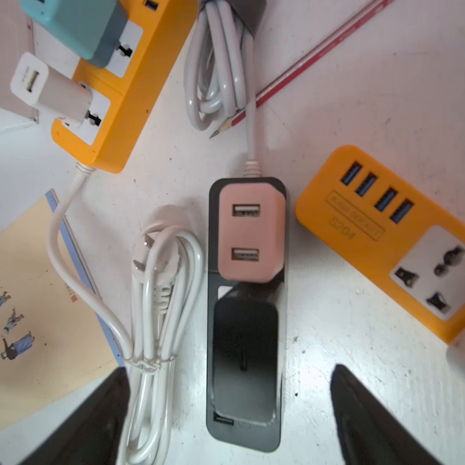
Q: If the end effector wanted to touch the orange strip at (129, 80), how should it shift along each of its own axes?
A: left by 7.5 cm / up by 9.5 cm / forward by 14.8 cm
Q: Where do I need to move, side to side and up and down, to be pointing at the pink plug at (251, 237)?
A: right by 0.8 cm / up by 3.3 cm
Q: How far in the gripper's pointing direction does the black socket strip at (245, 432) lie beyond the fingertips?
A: 3.1 cm
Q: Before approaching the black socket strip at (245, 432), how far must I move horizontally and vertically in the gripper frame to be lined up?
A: right by 0.8 cm / down by 8.9 cm
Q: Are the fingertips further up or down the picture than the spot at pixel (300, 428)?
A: up
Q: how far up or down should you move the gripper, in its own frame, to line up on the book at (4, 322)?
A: down by 10.3 cm
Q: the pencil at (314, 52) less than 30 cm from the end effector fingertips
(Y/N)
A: Y
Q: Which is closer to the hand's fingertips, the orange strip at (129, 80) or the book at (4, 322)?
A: the orange strip
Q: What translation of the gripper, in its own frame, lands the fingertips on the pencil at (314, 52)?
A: right by 5.3 cm / up by 11.0 cm / forward by 14.4 cm
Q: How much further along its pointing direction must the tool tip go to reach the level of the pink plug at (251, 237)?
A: 4.3 cm
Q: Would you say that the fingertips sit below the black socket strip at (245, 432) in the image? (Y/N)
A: N
